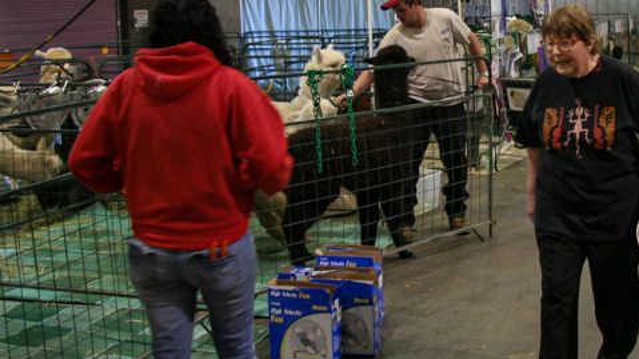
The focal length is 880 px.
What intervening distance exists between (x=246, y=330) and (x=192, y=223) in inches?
18.7

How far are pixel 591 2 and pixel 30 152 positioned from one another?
66.1 feet

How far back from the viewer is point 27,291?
5906 millimetres

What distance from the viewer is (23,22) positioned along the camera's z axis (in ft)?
48.9

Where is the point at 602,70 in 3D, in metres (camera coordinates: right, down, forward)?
(1.12, -0.43, 3.37)

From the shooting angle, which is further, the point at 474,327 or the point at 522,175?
the point at 522,175

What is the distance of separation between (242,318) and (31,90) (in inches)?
262

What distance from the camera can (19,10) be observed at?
48.6ft

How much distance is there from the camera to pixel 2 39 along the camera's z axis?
47.8ft

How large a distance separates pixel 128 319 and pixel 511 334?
2.12 metres

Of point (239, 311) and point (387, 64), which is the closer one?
point (239, 311)

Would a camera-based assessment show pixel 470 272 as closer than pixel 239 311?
No

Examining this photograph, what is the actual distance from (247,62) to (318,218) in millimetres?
9208

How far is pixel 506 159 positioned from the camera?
952cm

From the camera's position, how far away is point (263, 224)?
5.98 meters

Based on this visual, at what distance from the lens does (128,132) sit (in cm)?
280

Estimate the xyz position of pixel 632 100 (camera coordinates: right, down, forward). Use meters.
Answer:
(1.23, -0.31, 3.32)

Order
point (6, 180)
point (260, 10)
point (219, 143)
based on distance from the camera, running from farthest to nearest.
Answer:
1. point (260, 10)
2. point (6, 180)
3. point (219, 143)

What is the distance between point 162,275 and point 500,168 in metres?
6.62

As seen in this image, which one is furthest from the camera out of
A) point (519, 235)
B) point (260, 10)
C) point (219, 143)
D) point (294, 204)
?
point (260, 10)

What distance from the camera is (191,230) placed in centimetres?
279

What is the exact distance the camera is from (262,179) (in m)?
2.80

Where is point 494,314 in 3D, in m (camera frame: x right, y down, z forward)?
(0.95, 0.74, 4.74)
